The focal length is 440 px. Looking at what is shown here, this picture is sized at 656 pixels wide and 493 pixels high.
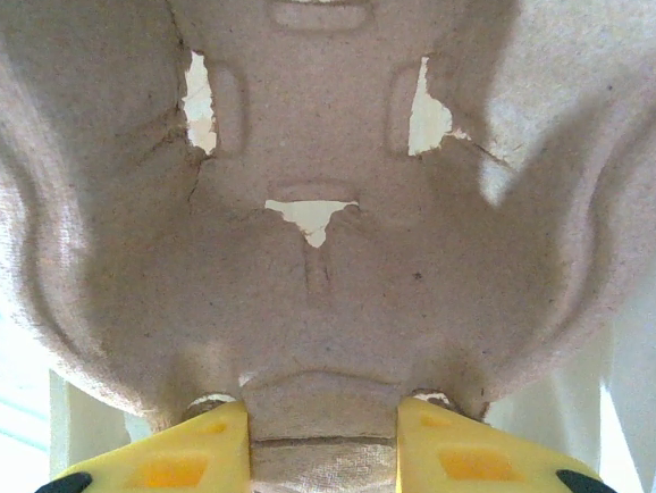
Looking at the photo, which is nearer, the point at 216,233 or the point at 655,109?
the point at 655,109

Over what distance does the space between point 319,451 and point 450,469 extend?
0.025 m

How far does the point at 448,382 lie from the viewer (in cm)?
9.1

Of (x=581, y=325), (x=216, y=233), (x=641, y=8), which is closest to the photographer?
(x=641, y=8)

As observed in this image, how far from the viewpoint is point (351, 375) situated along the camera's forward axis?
85mm

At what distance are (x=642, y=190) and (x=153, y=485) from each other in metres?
0.089

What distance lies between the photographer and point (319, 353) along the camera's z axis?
0.085 m

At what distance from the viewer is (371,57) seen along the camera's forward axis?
0.096 metres

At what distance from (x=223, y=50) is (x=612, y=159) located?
0.074m

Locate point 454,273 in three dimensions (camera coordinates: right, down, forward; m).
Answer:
(0.028, 0.006, 0.098)

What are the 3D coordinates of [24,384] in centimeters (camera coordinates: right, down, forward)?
(-26.4, 12.0, 37.3)

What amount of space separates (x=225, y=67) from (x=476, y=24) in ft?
0.164

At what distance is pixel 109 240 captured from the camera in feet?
0.243

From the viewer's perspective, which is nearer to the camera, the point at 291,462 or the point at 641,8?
the point at 641,8

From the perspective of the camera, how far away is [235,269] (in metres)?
0.097

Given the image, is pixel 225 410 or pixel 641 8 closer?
pixel 641 8

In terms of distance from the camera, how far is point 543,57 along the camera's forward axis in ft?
0.234

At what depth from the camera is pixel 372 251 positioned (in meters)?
0.105

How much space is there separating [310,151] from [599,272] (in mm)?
63

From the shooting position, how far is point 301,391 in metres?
0.082

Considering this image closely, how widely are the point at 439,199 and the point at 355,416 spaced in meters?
0.053

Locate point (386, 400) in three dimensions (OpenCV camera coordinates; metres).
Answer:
(0.011, 0.029, 0.084)

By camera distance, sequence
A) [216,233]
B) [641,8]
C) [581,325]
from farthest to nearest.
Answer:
[216,233], [581,325], [641,8]
